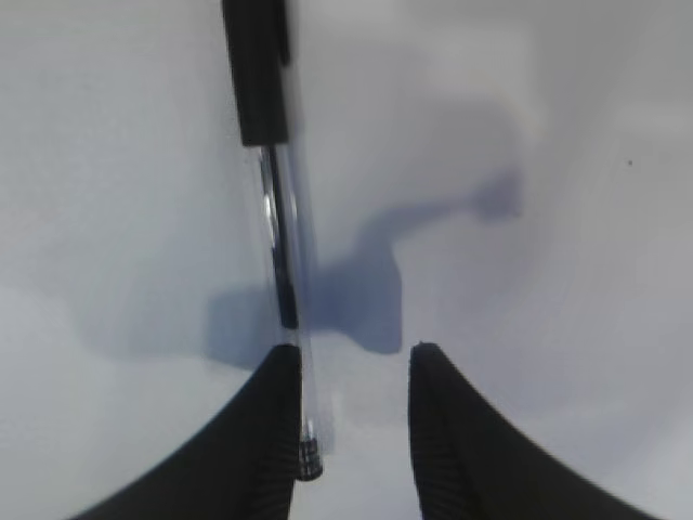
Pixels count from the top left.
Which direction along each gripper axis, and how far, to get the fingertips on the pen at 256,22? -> You'd move 2 cm to the left, 8 cm up and 2 cm forward.
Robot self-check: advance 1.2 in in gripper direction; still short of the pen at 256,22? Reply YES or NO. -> NO.
